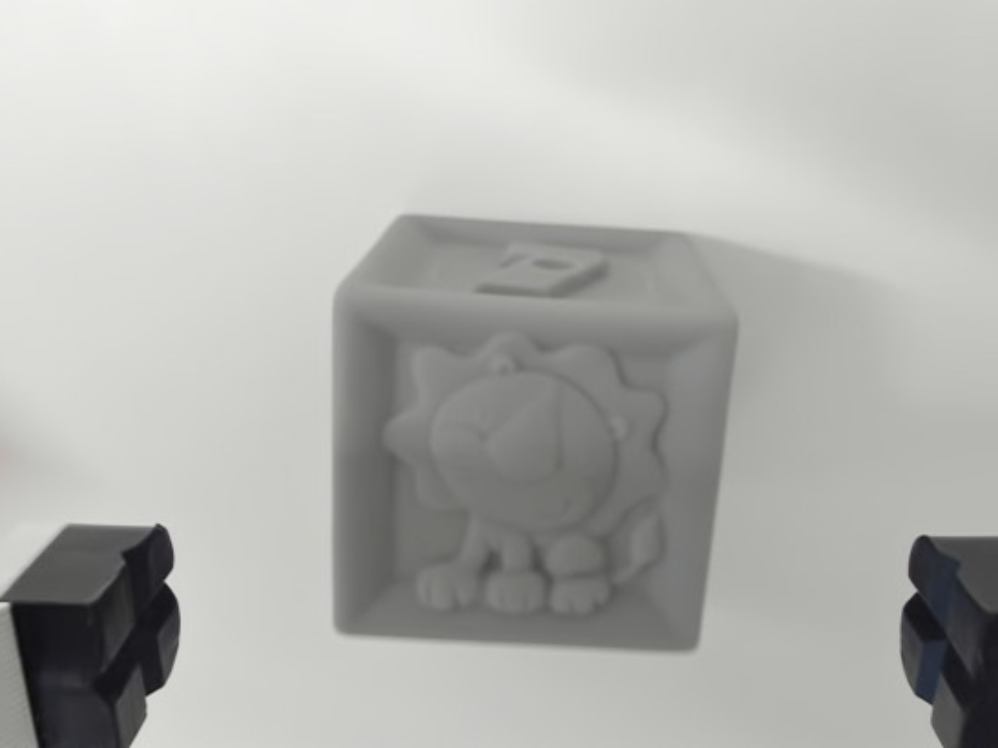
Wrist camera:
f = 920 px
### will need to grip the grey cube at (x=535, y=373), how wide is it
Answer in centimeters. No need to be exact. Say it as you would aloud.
Five centimetres

